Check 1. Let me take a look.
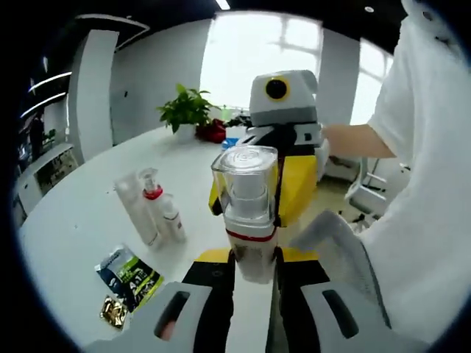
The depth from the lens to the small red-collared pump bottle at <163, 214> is 26.9 cm.
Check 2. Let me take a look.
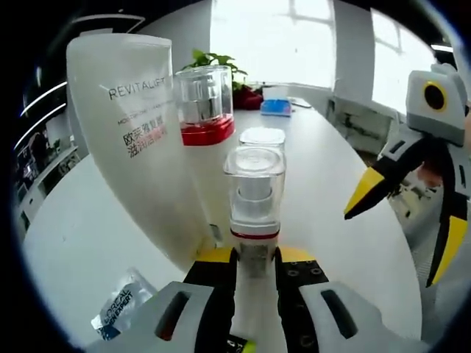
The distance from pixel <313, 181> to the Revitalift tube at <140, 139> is 25.6 cm.
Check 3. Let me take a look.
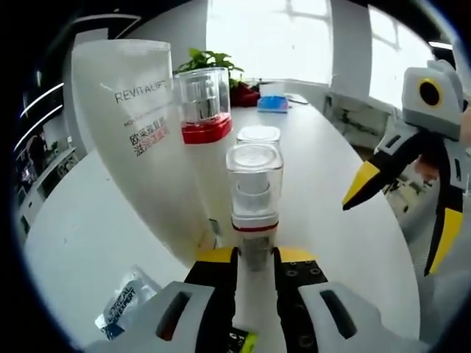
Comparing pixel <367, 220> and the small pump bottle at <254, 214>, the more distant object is pixel <367, 220>.
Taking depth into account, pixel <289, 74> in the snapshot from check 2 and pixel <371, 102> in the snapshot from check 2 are 125.6 cm apart.
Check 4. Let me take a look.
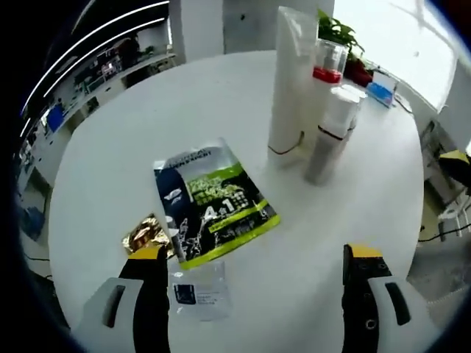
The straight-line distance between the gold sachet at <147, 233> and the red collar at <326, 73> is 27.0 cm.
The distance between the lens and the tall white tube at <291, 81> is 10.7 cm.
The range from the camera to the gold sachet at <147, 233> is 14.9 cm.
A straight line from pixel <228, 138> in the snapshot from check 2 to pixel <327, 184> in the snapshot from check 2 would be 21.2 cm long.
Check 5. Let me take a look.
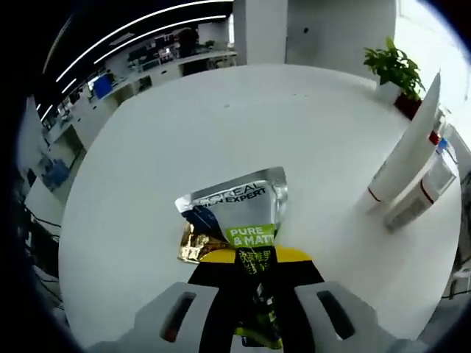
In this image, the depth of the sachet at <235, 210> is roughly 12.3 cm.
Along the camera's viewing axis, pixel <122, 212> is 16.6 cm out.
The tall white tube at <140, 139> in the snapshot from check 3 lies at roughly 4.6 cm from the camera.
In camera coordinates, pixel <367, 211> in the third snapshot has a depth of 18.7 cm.
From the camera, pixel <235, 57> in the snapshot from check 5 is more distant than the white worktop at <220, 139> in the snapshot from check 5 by 148.1 cm.
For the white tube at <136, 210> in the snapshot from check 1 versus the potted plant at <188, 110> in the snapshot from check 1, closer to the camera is the white tube.
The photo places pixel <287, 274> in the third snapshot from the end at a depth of 7.0 cm.
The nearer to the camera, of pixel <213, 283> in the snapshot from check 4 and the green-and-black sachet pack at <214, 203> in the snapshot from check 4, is pixel <213, 283> in the snapshot from check 4.
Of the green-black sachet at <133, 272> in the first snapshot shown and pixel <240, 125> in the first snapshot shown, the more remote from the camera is pixel <240, 125> in the first snapshot shown.
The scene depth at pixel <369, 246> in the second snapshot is 14.2 cm.
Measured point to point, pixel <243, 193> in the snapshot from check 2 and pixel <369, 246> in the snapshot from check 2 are 18.8 cm apart.
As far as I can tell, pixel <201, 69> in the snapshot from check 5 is 222.0 cm from the camera.
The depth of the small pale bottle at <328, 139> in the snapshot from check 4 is 13.4 cm.
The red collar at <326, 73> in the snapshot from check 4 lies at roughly 12.0 cm from the camera.
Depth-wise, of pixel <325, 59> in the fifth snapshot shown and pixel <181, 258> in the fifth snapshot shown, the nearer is pixel <181, 258> in the fifth snapshot shown.
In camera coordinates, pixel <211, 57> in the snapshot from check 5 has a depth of 160.8 cm.
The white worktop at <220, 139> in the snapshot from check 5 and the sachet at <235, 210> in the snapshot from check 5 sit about 16.1 cm from each other.
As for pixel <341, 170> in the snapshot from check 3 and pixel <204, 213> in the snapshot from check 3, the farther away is pixel <341, 170> in the snapshot from check 3.
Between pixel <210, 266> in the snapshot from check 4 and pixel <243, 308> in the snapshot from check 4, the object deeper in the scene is pixel <210, 266> in the snapshot from check 4.
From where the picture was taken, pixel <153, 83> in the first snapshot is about 187.9 cm away.
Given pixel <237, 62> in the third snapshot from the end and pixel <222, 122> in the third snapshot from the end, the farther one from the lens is pixel <237, 62> in the third snapshot from the end.
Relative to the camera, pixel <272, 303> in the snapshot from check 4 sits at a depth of 11.5 cm.
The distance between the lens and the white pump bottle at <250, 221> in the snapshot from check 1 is 7.5 cm.
